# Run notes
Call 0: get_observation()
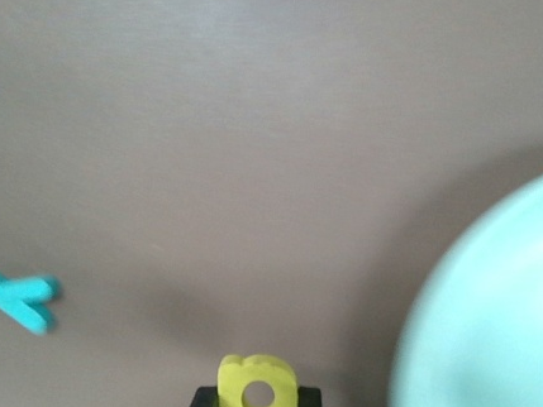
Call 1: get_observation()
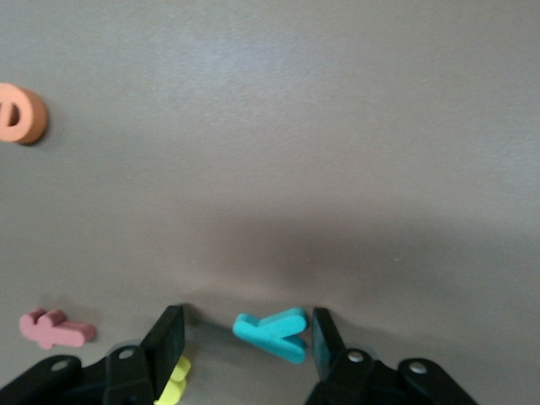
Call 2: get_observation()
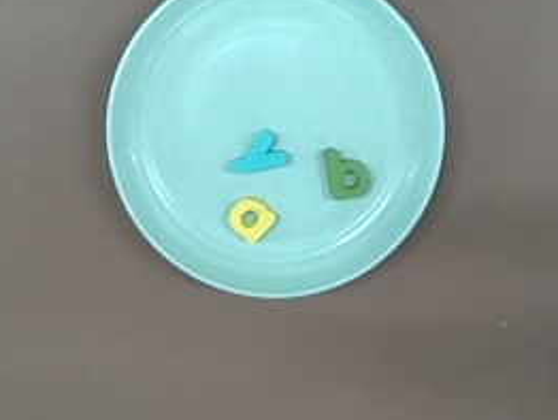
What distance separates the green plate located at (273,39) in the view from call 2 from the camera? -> 49.3 cm, roughly.
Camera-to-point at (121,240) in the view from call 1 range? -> Close to 15.6 cm.
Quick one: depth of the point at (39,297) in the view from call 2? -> 53.5 cm from the camera.
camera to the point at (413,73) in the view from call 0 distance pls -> Approximately 20.0 cm.
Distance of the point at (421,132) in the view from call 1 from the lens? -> Estimated at 13.7 cm.
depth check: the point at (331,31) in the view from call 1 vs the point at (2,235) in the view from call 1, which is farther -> I think the point at (2,235) in the view from call 1.
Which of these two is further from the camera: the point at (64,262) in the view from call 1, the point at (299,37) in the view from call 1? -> The point at (64,262) in the view from call 1 is the farther one.
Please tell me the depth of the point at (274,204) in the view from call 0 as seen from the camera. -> Its depth is about 20.7 cm.
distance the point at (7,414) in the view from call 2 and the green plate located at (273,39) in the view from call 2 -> approx 30.7 cm
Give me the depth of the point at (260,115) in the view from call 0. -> That's 20.5 cm.
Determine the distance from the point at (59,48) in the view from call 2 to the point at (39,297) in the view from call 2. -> It comes to 16.1 cm.
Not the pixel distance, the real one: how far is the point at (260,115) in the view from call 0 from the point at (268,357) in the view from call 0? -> Around 10.0 cm, point to point.
